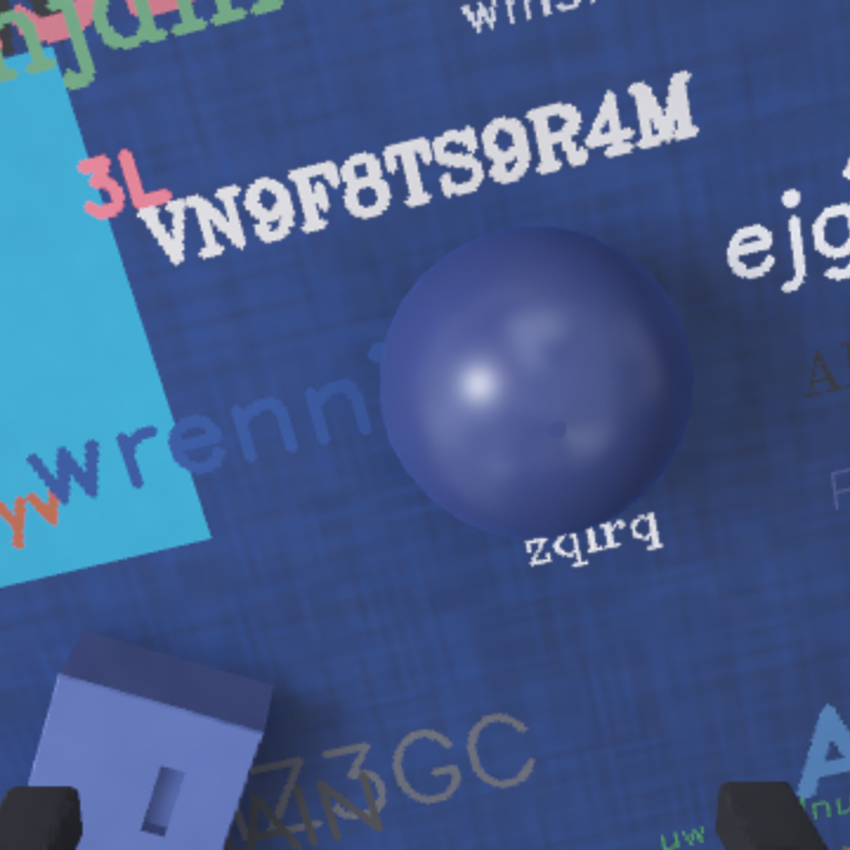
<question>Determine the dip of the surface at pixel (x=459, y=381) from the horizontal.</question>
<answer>37 deg</answer>
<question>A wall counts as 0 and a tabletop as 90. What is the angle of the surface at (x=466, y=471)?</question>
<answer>54 deg</answer>
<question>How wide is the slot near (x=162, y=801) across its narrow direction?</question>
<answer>0.2 inches</answer>
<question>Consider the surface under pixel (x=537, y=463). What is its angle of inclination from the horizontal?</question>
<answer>12 deg</answer>
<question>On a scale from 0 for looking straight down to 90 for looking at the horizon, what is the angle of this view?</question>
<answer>17 deg</answer>
